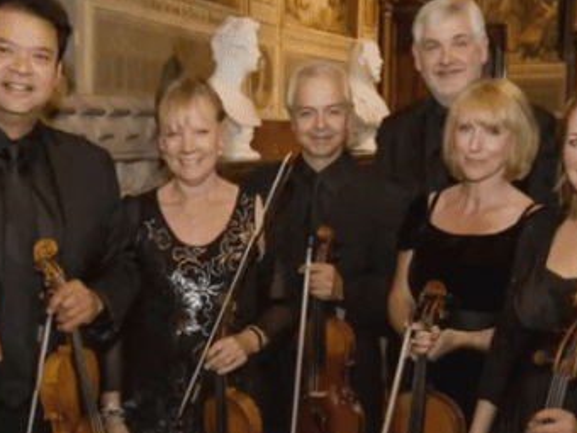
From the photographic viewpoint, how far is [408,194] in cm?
281

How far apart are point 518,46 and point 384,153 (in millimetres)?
9124

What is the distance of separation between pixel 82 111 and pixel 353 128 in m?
2.05

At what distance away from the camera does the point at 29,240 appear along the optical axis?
6.66 feet

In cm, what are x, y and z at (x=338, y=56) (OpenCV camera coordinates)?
(35, -113, 740)

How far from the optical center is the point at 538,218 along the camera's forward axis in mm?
2123

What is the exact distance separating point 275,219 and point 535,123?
68 centimetres

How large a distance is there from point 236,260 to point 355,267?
1.64 feet

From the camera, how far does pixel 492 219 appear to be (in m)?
2.35

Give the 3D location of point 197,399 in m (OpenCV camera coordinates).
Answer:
(-0.21, 0.42, 2.29)

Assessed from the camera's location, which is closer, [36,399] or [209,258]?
[36,399]

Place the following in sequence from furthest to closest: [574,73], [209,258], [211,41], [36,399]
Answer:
[574,73] > [211,41] > [209,258] > [36,399]

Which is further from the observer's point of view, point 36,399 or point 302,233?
point 302,233

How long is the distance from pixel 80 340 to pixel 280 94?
14.5 ft

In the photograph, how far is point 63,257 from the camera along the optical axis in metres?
2.07

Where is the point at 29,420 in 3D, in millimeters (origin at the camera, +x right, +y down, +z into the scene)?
(-507, 398, 1942)

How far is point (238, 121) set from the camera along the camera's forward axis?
446cm

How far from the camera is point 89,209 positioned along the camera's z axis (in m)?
2.14

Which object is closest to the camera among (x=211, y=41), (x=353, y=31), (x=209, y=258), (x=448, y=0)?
(x=209, y=258)

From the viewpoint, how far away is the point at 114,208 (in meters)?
2.20

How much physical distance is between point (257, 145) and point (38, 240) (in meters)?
3.64

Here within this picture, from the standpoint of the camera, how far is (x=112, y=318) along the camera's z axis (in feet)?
6.84

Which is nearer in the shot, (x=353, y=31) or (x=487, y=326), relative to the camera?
(x=487, y=326)
